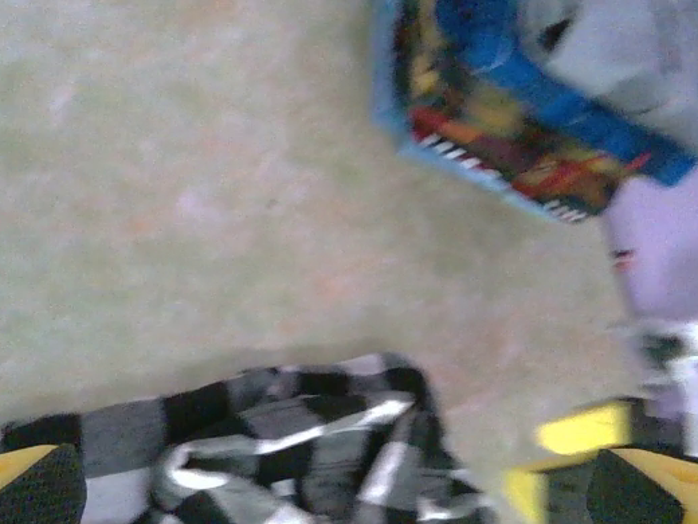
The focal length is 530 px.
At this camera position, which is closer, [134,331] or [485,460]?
[134,331]

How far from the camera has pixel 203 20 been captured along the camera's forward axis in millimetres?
420

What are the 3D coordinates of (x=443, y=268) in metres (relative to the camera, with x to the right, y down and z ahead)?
(0.090, 0.006, 0.507)

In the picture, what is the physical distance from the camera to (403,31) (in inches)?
20.37

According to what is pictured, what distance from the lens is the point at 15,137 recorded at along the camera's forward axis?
0.978 ft

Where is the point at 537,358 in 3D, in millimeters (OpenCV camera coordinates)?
(197, 101, 557)

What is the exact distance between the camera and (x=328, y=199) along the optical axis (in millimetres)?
441

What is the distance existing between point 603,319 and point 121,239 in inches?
23.33

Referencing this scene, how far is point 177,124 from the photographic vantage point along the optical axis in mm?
372

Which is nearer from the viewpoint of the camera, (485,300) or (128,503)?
(128,503)

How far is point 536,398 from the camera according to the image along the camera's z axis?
0.530 meters

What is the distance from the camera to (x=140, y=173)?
1.117 feet

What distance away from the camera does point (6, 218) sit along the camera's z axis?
28.0 cm

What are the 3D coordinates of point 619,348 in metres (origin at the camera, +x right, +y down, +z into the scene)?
(0.345, 0.111, 0.680)

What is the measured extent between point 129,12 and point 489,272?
1.308 ft

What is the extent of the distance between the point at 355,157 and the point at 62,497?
42.0cm

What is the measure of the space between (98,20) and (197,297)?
0.205 meters

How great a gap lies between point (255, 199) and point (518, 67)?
236 millimetres

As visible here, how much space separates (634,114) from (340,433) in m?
0.383

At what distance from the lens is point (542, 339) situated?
1.882 ft

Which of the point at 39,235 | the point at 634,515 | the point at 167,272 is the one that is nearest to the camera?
the point at 634,515

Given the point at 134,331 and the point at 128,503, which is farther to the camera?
the point at 134,331

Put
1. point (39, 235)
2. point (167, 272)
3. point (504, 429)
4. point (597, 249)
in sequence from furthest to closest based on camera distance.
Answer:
point (597, 249) > point (504, 429) > point (167, 272) > point (39, 235)
